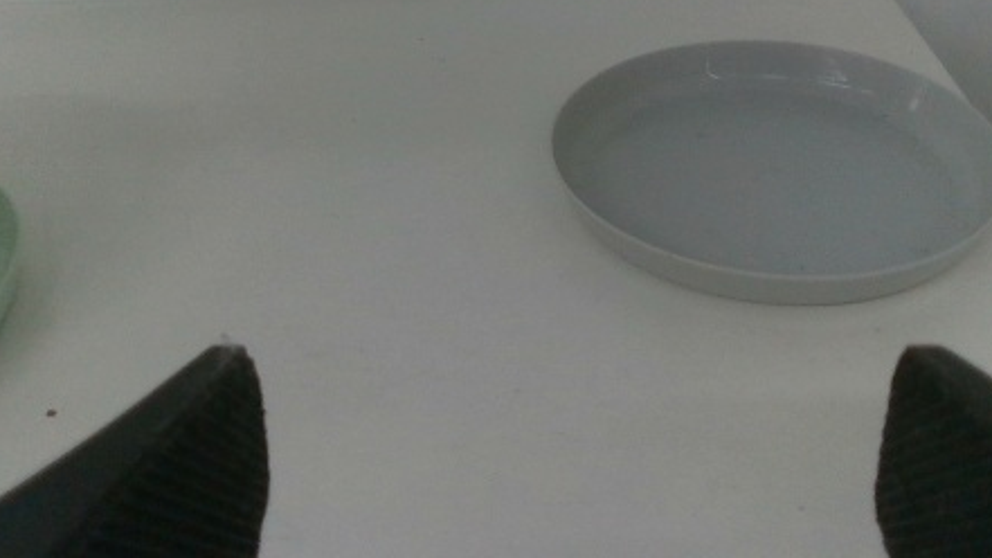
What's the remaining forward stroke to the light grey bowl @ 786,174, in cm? 30.3 cm.
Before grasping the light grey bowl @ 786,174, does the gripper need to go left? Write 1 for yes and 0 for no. 0
